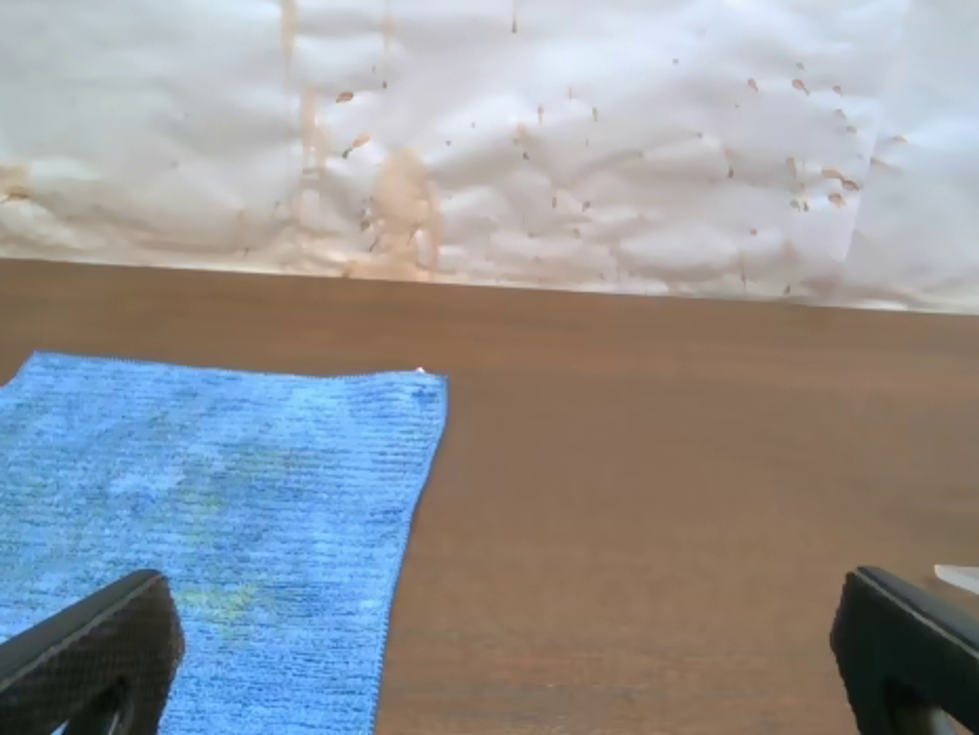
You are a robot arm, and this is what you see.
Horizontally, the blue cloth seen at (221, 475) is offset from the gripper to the left.
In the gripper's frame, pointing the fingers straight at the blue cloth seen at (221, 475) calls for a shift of 16.6 centimeters left and 15.4 centimeters down.
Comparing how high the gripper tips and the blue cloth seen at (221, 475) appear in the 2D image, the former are lower.
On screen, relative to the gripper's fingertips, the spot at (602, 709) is lower.
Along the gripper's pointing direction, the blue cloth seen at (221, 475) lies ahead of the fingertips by 23.0 centimeters.
